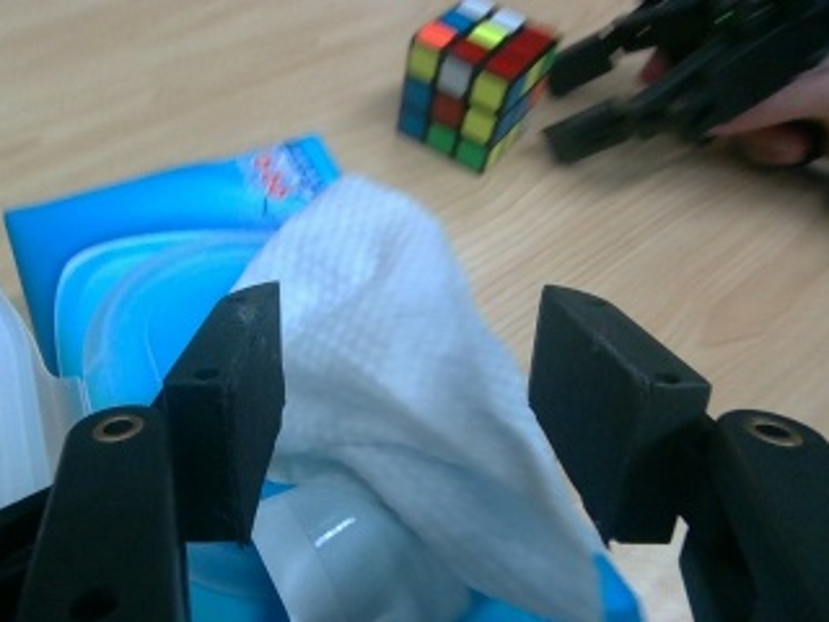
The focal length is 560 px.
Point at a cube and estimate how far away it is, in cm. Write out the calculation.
Pixel: (480, 55)
Edges: (410, 47), (530, 109)
Span in the image = sqrt((530 - 410)**2 + (109 - 47)**2) = 135 px
Physical span ~ 7.0 cm
Distance from the camera = focal length * physical span / span in the image = 560 * 7.0 / 135 = 29.0 cm
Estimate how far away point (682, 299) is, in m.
0.26
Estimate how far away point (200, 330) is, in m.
0.09
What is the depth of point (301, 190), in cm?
18.8
